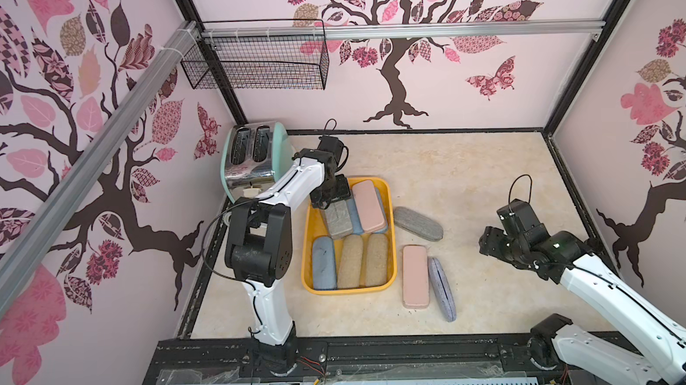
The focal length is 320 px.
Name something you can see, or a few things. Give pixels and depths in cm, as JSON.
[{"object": "beige glasses case in tray", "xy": [375, 260], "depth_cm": 86.8}, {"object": "lavender glasses case", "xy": [440, 281], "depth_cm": 81.2}]
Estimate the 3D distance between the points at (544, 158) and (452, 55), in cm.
50.8
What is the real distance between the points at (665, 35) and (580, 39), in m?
0.266
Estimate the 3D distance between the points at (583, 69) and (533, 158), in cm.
33.4
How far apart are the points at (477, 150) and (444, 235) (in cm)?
37.7
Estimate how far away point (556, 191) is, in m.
1.069
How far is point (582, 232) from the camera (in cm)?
97.1
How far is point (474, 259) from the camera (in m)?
0.912
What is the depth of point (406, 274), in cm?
85.8
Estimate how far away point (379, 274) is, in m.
0.847
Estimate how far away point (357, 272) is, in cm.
85.1
